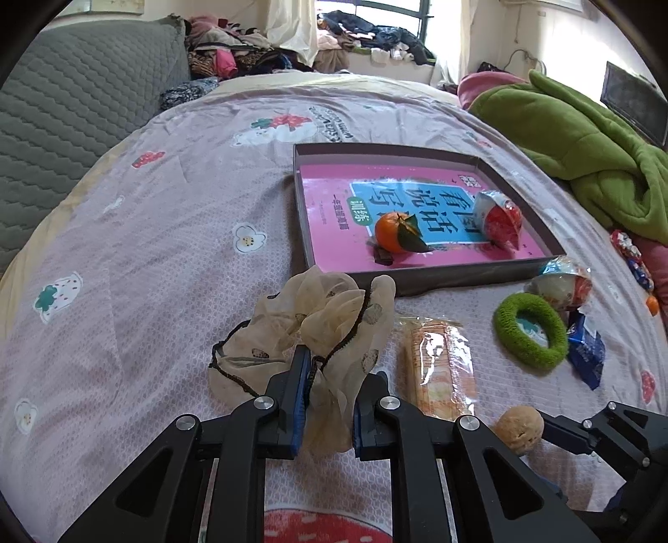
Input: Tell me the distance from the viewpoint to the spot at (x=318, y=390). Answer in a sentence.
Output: Seen from the camera, the spot at (x=318, y=390) lies at a depth of 9.5 centimeters.
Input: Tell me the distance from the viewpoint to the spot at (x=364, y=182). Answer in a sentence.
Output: Seen from the camera, the spot at (x=364, y=182) lies at a depth of 29.7 centimeters.
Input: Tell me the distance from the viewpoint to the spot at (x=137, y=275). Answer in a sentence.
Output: Seen from the camera, the spot at (x=137, y=275) lies at a depth of 18.6 centimeters.
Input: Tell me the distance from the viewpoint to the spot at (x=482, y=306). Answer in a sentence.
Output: Seen from the camera, the spot at (x=482, y=306) lies at a depth of 19.1 centimeters.
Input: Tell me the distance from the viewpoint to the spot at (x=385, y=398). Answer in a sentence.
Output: Seen from the camera, the spot at (x=385, y=398) lies at a depth of 8.0 centimeters.
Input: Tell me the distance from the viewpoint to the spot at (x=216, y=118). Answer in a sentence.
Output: Seen from the camera, the spot at (x=216, y=118) lies at a depth of 44.7 centimeters.
